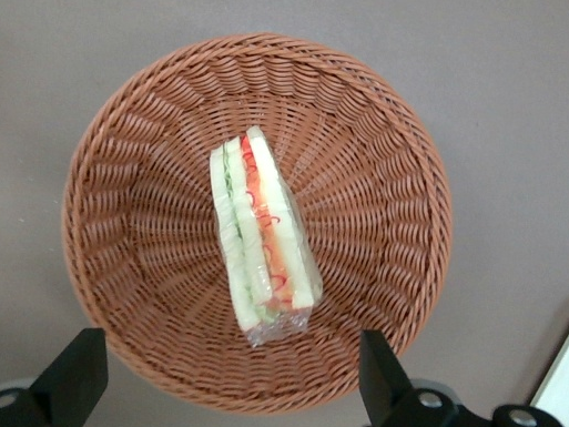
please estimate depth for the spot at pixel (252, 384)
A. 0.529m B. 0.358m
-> B.
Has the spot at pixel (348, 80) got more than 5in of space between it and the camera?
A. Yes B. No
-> A.
